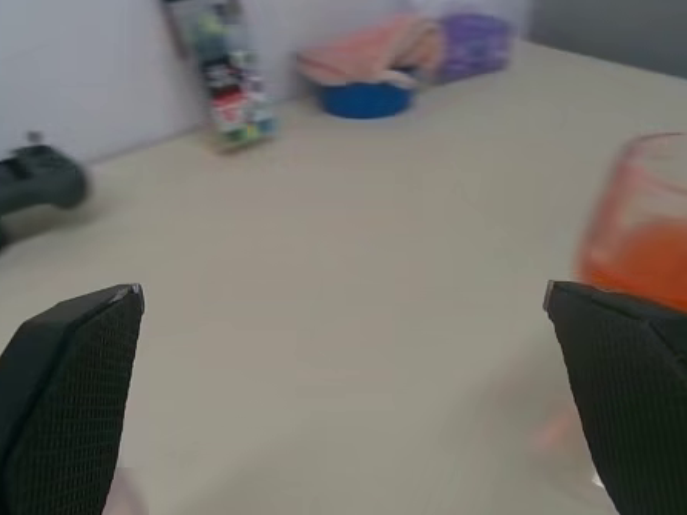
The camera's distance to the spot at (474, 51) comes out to 79.4 centimeters.
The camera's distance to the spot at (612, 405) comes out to 8.7 centimeters.
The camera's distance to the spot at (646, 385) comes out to 7.9 centimeters.
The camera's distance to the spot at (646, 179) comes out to 21.8 centimeters.
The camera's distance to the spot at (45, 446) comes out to 6.4 centimeters.
